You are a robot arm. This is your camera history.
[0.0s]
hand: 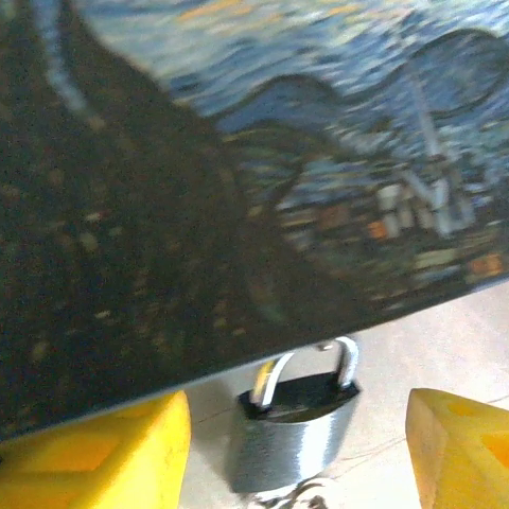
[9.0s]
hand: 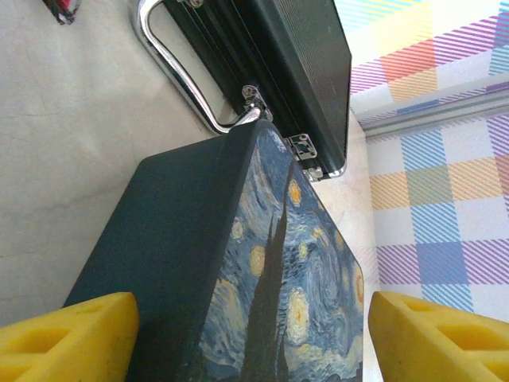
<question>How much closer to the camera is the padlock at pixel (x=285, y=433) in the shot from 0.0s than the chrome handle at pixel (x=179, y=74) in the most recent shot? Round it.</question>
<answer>4 inches</answer>
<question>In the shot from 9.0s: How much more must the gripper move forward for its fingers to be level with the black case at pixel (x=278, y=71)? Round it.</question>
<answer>6 inches</answer>
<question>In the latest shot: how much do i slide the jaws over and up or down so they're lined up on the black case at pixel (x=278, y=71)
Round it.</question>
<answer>right 1 inch, up 2 inches</answer>
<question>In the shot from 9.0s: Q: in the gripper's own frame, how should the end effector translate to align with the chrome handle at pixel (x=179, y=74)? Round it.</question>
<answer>left 2 inches, up 2 inches</answer>
